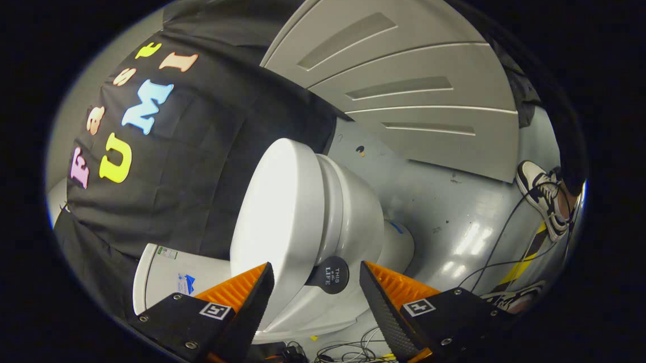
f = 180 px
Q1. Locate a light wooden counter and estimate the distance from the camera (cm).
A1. Light wooden counter not visible

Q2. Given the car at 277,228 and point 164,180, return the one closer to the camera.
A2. Can't see any car

Q3. Which of point 380,94 and point 340,122 is at the greater distance from the camera?
A3. point 340,122

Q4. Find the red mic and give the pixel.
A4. Not in frame

